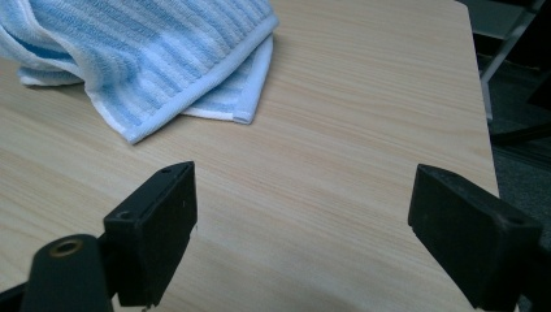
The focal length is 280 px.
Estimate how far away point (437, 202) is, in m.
0.08
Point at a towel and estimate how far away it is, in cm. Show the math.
Location: (166, 57)
Edge pixels: (18, 72), (267, 72)
Apparent size = 267 - 18 = 249 px
Physical size ≈ 18.4 cm
Depth = focal length × physical size / apparent size = 280 × 18.4 / 249 = 20.7 cm
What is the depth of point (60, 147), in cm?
17.4
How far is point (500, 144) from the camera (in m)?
1.27
